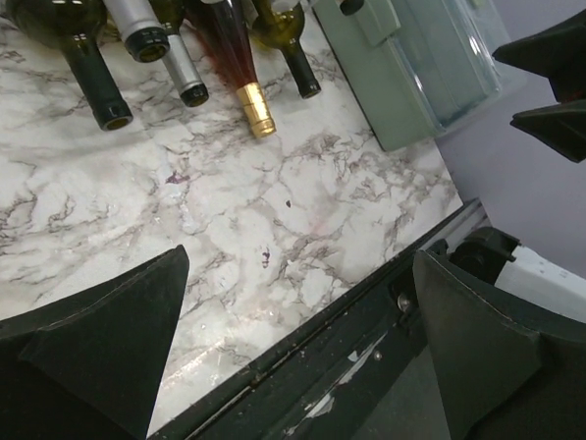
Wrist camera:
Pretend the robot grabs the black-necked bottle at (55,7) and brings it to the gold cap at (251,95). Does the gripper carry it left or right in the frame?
right
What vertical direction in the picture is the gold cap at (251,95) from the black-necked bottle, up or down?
down
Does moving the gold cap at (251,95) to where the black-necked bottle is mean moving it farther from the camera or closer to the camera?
closer
